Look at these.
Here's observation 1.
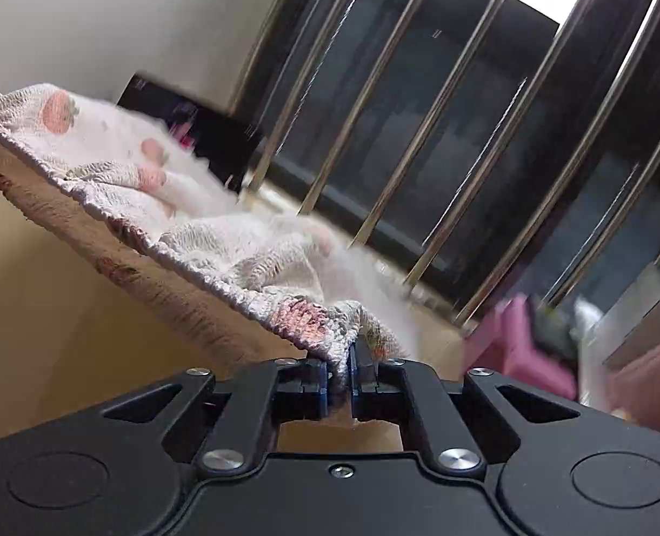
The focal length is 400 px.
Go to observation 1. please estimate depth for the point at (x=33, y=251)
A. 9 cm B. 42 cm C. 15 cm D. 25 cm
B
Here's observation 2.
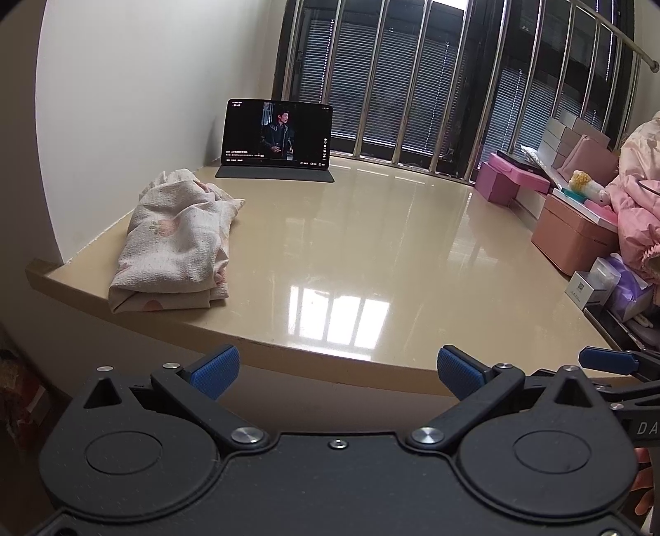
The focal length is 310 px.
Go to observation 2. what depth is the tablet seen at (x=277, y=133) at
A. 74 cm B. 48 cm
A
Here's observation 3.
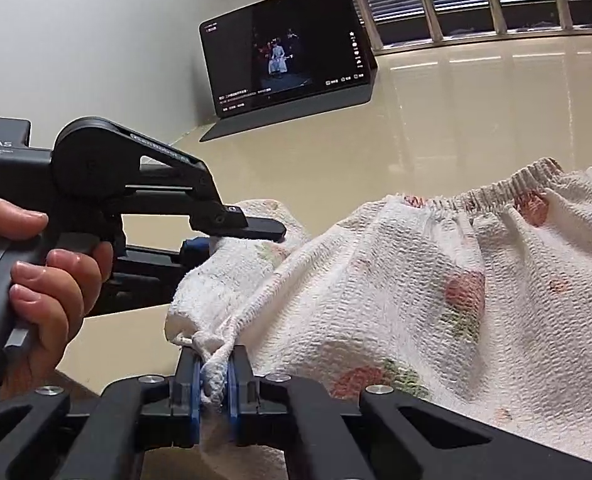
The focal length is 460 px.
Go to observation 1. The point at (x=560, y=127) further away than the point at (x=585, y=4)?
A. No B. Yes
B
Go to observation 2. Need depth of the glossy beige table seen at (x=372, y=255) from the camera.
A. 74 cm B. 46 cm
B
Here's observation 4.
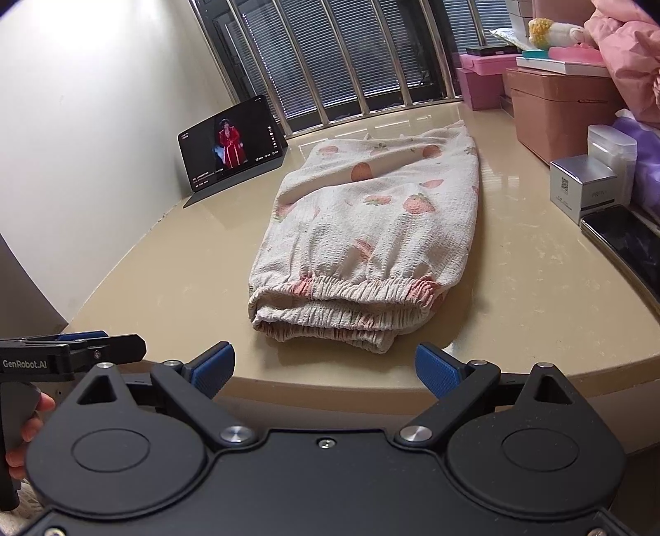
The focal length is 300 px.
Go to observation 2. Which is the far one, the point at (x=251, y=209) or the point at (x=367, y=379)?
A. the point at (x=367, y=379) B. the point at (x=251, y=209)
B
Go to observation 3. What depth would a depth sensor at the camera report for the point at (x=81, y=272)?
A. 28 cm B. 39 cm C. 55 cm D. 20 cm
D
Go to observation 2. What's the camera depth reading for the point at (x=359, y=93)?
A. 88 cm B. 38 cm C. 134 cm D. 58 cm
A
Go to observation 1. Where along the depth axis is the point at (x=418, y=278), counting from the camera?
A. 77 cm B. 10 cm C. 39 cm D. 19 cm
A
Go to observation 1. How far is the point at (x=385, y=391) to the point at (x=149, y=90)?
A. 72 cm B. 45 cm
A
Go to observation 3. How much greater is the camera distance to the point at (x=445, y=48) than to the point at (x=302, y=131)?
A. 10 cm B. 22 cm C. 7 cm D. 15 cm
D
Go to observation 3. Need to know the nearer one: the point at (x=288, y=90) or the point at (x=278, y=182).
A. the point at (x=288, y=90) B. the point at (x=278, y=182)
B
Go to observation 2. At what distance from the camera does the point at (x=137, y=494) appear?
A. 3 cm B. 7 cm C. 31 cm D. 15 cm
A
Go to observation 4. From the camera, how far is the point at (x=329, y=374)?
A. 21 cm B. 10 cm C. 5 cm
A
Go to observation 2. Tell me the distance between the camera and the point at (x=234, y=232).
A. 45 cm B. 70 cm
A
